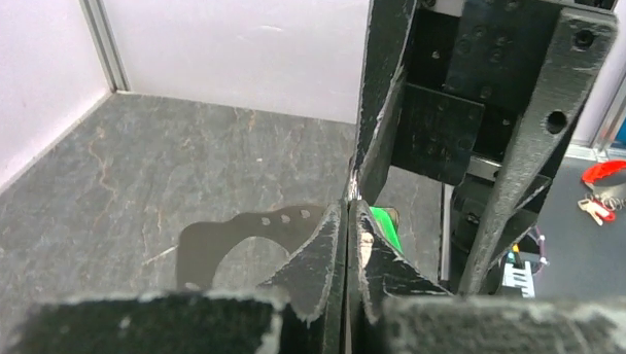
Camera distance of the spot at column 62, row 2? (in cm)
84.0 cm
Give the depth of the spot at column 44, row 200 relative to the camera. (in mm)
749 mm
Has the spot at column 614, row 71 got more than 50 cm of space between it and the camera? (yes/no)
yes
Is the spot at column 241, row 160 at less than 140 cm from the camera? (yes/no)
yes
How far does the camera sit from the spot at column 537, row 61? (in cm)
17.6 cm
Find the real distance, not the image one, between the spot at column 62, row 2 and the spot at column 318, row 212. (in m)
0.615 m
